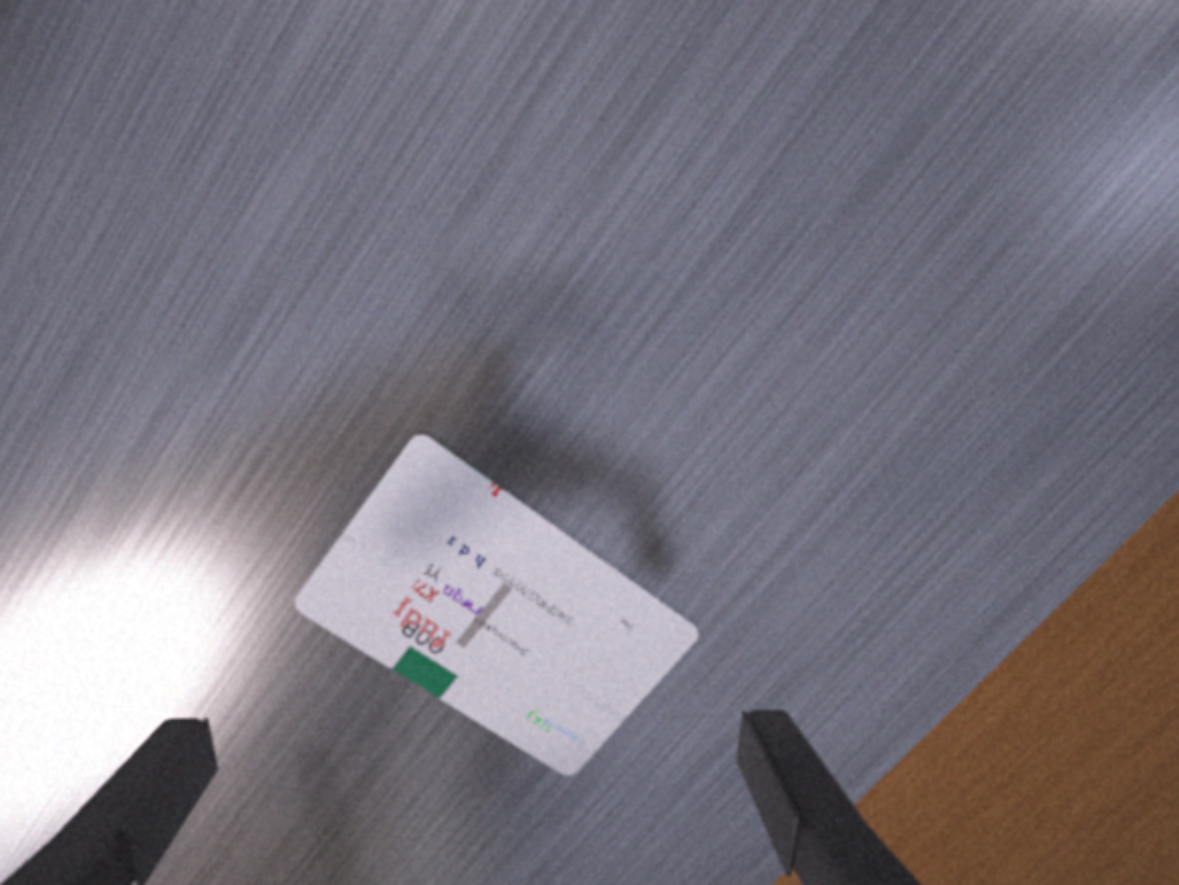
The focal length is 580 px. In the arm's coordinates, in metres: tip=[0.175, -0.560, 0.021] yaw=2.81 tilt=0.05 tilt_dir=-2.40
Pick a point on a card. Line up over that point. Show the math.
Card: pixel (494, 609)
Spot straight below the gripper: (487, 631)
Offset right in the picture ≈ 0.002 m
Offset up in the picture ≈ 0.006 m
Picture right, in the arm's axes = (cos(yaw), sin(yaw)) = (cos(2.81), sin(2.81)) = (-0.946, 0.326)
Picture up, in the arm's axes = (-sin(yaw), cos(yaw)) = (-0.326, -0.946)
Move = offset right × picture right + offset up × picture up = 0.002 × (-0.946, 0.326) + 0.006 × (-0.326, -0.946) = (-0.004, -0.005) m
New position = tip + move = (0.175, -0.560) + (-0.004, -0.005) = (0.171, -0.565) m
Length of the move = √((-0.004)² + (-0.005)²) = 0.006 m
Lined up already (within 0.02 m)? 0.006 < 0.02, so yes
